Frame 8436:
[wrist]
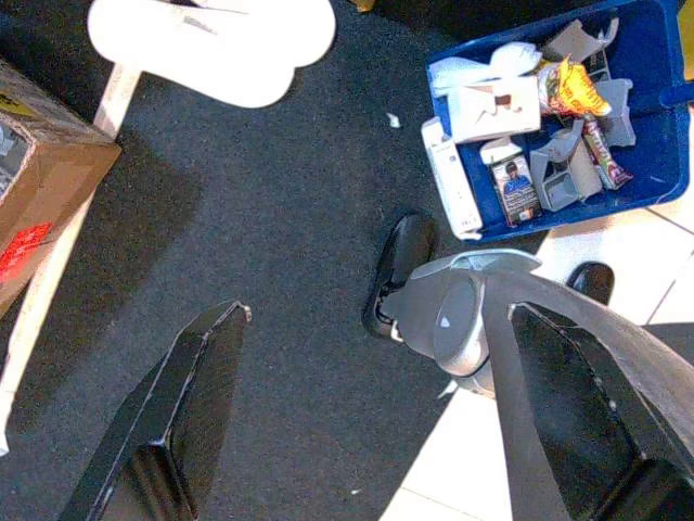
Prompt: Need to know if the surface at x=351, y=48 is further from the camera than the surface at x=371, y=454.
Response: nope

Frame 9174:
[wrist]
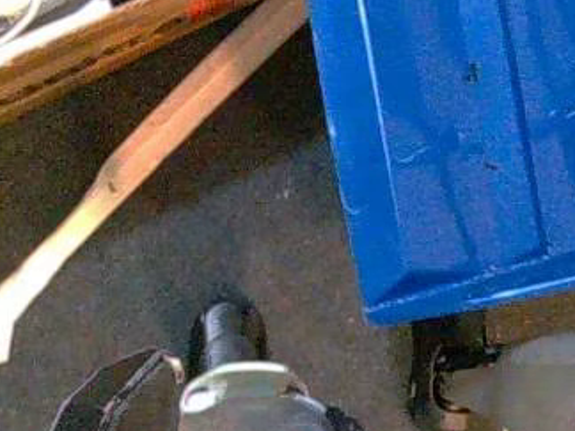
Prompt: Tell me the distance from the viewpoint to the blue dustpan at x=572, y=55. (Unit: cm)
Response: 51.4

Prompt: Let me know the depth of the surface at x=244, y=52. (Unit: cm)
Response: 64.8

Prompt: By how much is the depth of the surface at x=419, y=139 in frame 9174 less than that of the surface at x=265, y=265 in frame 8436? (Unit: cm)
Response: 18.3

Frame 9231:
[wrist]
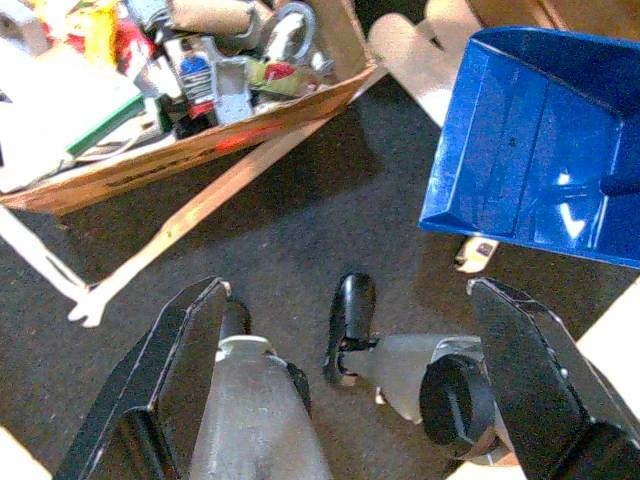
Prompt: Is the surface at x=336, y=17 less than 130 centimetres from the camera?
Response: yep

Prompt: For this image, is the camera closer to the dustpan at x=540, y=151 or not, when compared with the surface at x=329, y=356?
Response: yep

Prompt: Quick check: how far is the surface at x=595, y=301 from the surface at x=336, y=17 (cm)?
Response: 73.0

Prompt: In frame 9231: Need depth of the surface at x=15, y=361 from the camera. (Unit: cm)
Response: 59.6

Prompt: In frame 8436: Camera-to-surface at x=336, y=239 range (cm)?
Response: 65.5

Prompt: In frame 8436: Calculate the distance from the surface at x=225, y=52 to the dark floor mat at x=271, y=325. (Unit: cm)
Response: 39.3

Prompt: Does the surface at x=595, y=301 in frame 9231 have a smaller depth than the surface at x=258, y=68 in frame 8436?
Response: nope

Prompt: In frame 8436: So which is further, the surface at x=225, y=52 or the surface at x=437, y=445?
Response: surface at x=437, y=445

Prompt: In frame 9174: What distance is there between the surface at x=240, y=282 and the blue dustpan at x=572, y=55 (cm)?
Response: 33.7

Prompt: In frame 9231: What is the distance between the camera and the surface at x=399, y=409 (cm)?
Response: 42.3

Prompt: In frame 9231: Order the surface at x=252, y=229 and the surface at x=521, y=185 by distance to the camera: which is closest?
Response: surface at x=521, y=185

